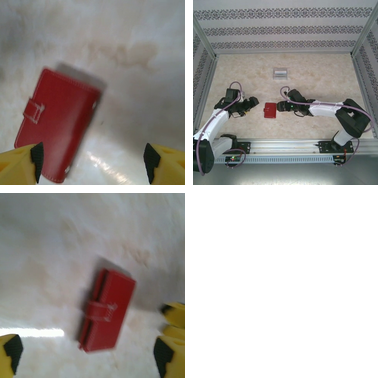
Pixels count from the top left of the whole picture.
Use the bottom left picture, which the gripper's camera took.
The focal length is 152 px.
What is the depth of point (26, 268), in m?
0.137
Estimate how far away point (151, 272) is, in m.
0.272
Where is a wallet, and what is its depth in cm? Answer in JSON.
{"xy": [108, 311], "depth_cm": 18.7}
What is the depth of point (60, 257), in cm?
15.6
